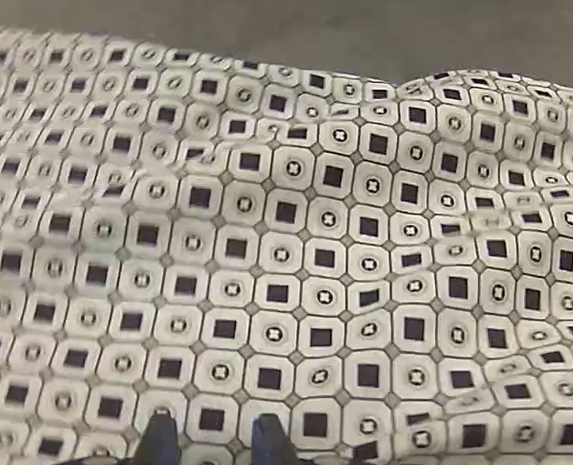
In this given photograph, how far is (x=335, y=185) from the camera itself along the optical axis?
0.660 feet

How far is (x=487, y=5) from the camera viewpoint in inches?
11.41

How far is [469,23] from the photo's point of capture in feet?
0.903

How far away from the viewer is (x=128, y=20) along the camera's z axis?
27.8 centimetres

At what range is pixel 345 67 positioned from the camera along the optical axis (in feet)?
0.804

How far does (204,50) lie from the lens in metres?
0.255

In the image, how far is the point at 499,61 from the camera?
0.252 meters

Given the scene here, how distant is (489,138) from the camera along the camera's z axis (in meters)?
0.210
